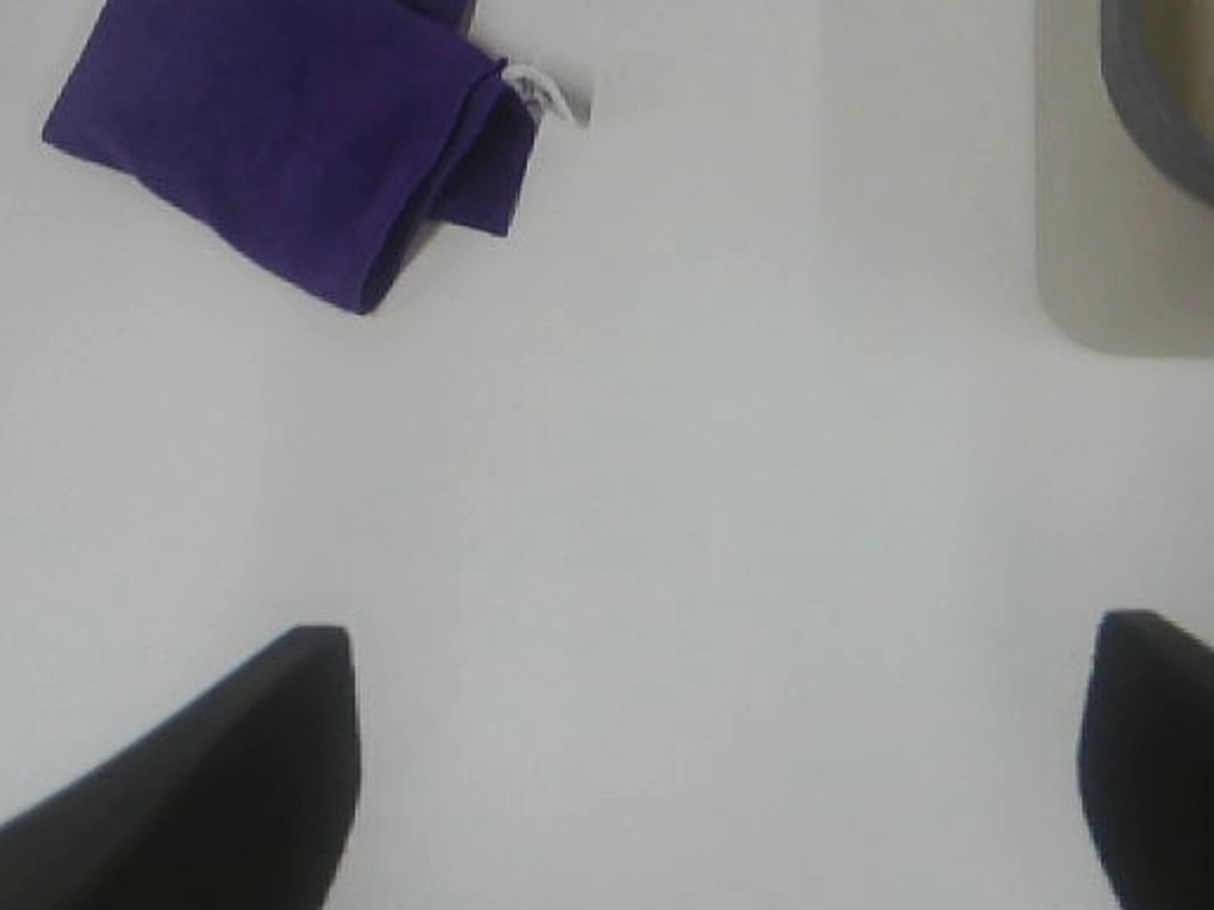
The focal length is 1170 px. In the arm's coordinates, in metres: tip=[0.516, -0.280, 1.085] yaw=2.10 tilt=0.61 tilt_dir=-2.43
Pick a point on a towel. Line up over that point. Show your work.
Towel: at (278, 102)
Going straight down, the gripper lands at: (802, 689)
Offset right in the image ≈ -0.214 m
Offset up in the image ≈ 0.239 m
Image right, in the arm's axes = (cos(yaw), sin(yaw)) = (cos(2.10), sin(2.10)) = (-0.505, 0.863)
Image up, in the arm's axes = (-sin(yaw), cos(yaw)) = (-0.863, -0.505)
Move = offset right × image right + offset up × image up = -0.214 × (-0.505, 0.863) + 0.239 × (-0.863, -0.505) = (-0.098, -0.305) m
Goal = tip + move = (0.516, -0.280) + (-0.098, -0.305) = (0.418, -0.585) m
Distance to move = √((-0.098)² + (-0.305)²) = 0.320 m
Lined up before moving (within 0.02 m)? 0.320 ≥ 0.02, so no
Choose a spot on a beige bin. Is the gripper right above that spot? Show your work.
Beige bin: at (1184, 311)
Going straight down, the gripper lands at: (802, 689)
Offset right in the image ≈ 0.124 m
Offset up in the image ≈ 0.116 m
Image right, in the arm's axes = (cos(yaw), sin(yaw)) = (cos(2.10), sin(2.10)) = (-0.505, 0.863)
Image up, in the arm's axes = (-sin(yaw), cos(yaw)) = (-0.863, -0.505)
Move = offset right × image right + offset up × image up = 0.124 × (-0.505, 0.863) + 0.116 × (-0.863, -0.505) = (-0.163, 0.048) m
Goal = tip + move = (0.516, -0.280) + (-0.163, 0.048) = (0.353, -0.232) m
Distance to move = √((-0.163)² + 0.048²) = 0.170 m
Lined up (within 0.02 m)? 0.170 ≥ 0.02, so no
